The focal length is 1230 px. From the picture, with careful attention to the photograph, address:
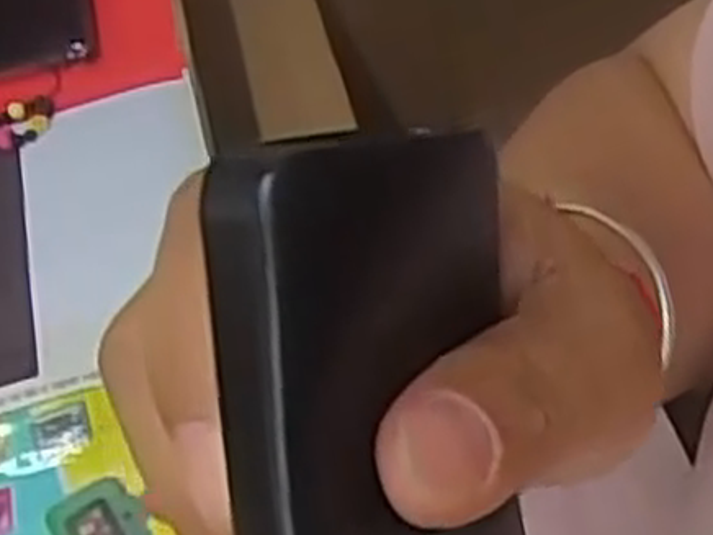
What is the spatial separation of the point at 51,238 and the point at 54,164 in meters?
0.044

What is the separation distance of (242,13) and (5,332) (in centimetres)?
37.0

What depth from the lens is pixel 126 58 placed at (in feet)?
2.026

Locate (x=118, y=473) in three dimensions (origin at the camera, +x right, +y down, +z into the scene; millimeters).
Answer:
(-90, 78, 485)

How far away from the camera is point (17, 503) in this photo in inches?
19.22

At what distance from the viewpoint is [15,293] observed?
58.2 cm

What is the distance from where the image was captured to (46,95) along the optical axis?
608mm

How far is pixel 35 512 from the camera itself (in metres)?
0.484

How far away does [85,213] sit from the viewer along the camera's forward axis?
63.5 cm

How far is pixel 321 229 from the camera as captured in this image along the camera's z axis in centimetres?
15.4

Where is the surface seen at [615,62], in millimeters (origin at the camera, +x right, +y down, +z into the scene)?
(87, -69, 408)

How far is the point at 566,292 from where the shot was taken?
0.649 feet

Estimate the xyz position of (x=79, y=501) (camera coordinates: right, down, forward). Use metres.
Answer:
(-0.103, 0.087, 0.480)

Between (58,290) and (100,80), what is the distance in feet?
0.373

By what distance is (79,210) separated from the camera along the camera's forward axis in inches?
24.87
